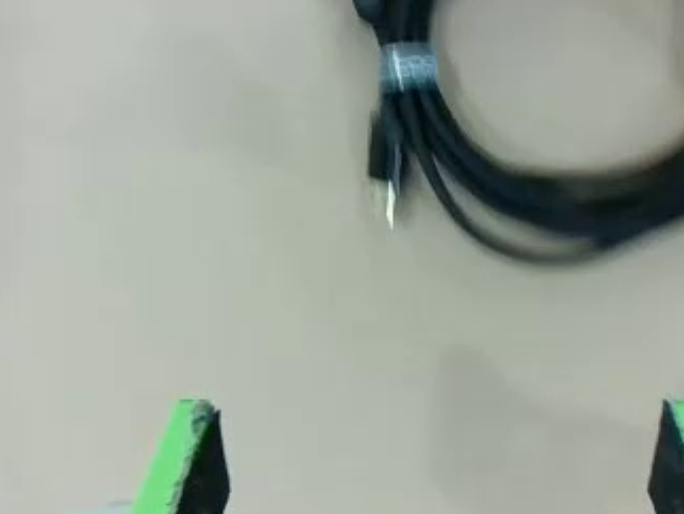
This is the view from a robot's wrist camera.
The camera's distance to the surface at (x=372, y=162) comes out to 246mm.
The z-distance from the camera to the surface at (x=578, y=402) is 255mm.
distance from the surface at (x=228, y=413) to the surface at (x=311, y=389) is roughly 32mm
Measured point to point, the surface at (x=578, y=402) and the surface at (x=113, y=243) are 173mm apart.
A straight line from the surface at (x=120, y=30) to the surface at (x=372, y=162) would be 103mm long.
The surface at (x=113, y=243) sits 267mm from the camera.
